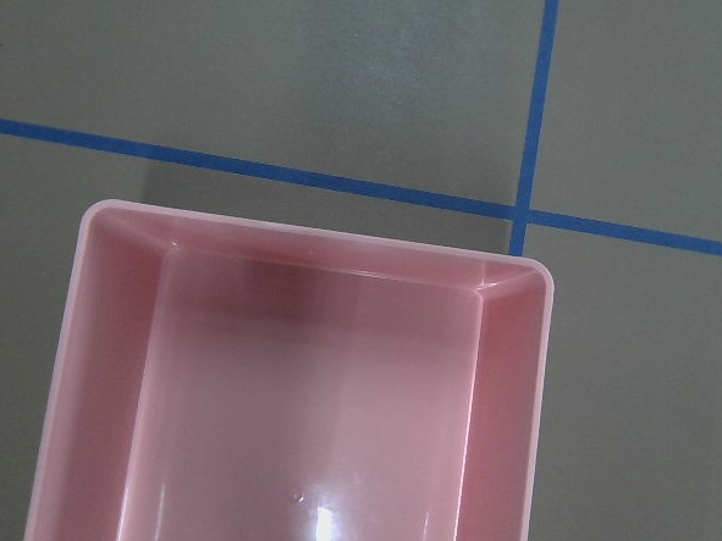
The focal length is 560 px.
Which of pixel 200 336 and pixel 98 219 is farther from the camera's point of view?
pixel 200 336

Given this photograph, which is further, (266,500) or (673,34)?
(673,34)

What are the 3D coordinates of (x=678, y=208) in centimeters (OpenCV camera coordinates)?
(23.3, -4.6, 41.0)

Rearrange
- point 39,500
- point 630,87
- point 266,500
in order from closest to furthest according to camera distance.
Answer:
point 39,500 → point 266,500 → point 630,87

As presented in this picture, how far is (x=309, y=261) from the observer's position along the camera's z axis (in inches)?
15.12

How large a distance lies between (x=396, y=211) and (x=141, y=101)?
19.8 cm

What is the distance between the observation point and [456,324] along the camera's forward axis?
0.396 m

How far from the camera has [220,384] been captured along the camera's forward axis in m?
0.387

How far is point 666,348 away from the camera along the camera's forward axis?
15.79 inches

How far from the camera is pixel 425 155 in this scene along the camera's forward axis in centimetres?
40.8

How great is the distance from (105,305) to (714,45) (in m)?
0.465

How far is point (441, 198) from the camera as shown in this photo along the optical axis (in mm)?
406

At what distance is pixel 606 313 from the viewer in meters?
0.402

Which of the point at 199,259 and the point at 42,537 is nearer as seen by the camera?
the point at 42,537

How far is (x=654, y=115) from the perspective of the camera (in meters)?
0.416

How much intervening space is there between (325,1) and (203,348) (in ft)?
0.870

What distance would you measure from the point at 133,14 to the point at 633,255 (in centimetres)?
40.1

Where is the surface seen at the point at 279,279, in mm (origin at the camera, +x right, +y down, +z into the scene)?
(-57, 6, 395)

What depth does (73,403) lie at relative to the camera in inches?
11.89

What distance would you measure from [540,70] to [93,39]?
0.325m

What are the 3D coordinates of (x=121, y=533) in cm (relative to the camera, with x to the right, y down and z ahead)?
(-15.9, 17.5, 37.7)

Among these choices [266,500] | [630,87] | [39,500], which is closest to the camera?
[39,500]

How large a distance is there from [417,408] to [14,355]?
0.910 feet
